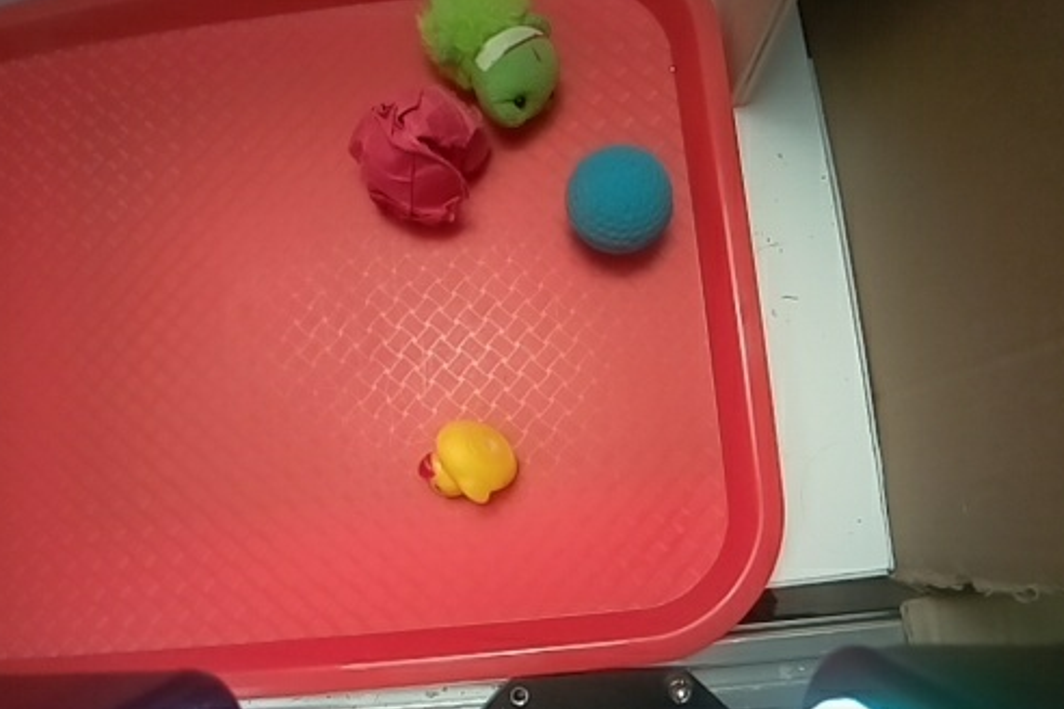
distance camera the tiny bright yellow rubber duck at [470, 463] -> roughly 27.5 centimeters
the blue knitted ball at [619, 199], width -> roughly 4.0 centimeters
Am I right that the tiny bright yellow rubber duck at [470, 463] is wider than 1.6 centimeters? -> yes
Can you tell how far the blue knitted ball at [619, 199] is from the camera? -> roughly 26.8 centimeters
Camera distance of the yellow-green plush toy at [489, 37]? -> roughly 27.8 centimeters
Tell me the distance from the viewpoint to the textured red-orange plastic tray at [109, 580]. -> roughly 29.6 centimeters
